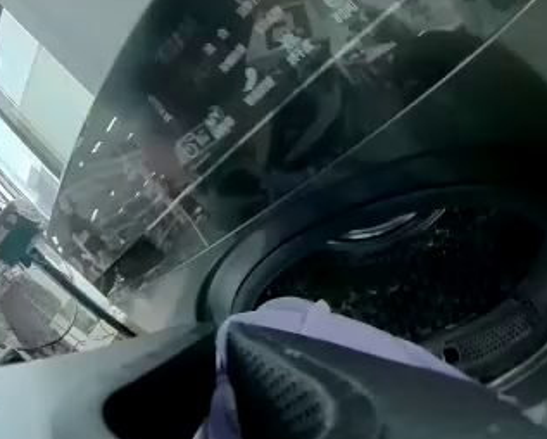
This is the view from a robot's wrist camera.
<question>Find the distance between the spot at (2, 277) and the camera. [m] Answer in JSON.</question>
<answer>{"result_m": 1.93}</answer>
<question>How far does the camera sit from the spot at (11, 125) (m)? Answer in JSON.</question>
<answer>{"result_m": 1.20}</answer>
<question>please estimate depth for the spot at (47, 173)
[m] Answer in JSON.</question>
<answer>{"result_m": 1.49}</answer>
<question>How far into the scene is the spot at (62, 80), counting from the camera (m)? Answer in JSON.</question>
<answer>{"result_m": 1.09}</answer>
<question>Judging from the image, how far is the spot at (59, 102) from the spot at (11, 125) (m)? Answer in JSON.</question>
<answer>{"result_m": 0.55}</answer>
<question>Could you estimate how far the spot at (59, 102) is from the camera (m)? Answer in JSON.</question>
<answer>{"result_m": 1.17}</answer>
